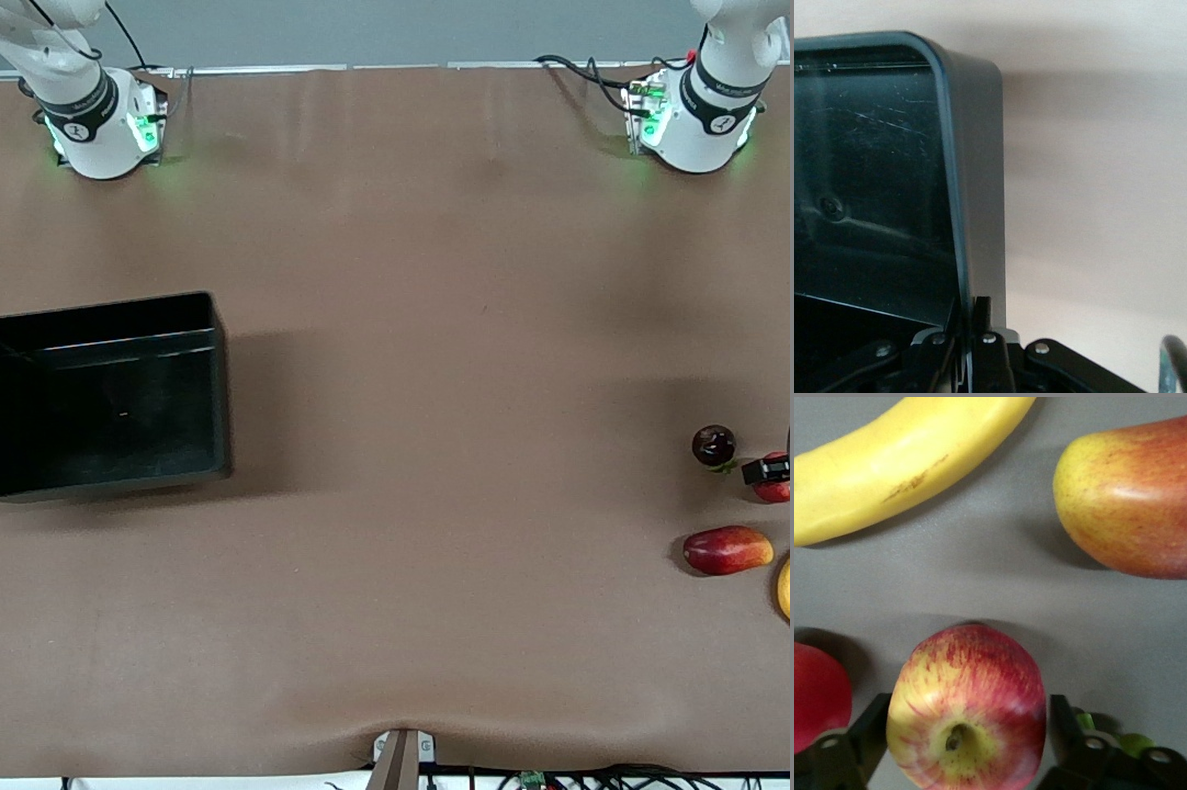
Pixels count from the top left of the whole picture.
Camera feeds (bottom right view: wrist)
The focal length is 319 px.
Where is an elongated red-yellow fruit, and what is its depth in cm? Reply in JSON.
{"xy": [1162, 496], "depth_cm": 10.7}
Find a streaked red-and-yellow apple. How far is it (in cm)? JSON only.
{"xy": [967, 707], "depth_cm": 11.8}
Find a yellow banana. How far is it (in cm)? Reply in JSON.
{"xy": [882, 466], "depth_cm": 12.7}
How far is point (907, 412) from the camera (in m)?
0.123
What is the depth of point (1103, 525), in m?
0.119
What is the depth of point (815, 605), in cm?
18.1
